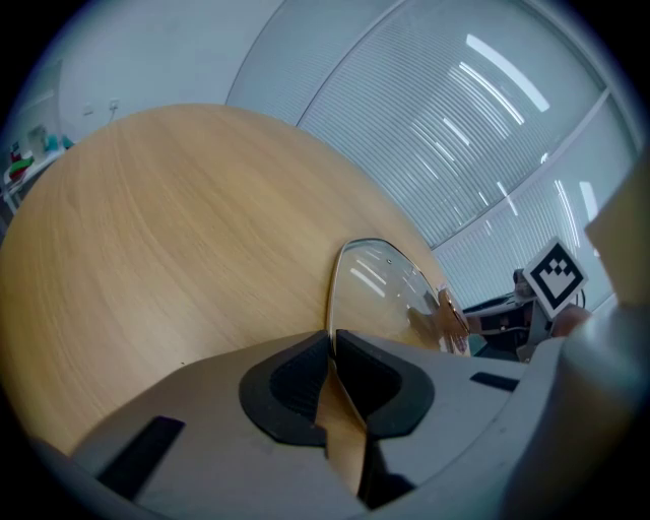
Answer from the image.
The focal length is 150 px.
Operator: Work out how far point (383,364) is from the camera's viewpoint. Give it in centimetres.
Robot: 6.4 cm
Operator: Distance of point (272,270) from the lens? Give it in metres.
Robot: 0.122 m
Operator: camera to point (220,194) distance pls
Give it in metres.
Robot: 0.128 m
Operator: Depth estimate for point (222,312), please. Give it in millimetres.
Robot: 84 mm
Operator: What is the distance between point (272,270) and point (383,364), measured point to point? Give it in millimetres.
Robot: 102 mm
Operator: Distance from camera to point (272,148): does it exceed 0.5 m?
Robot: no
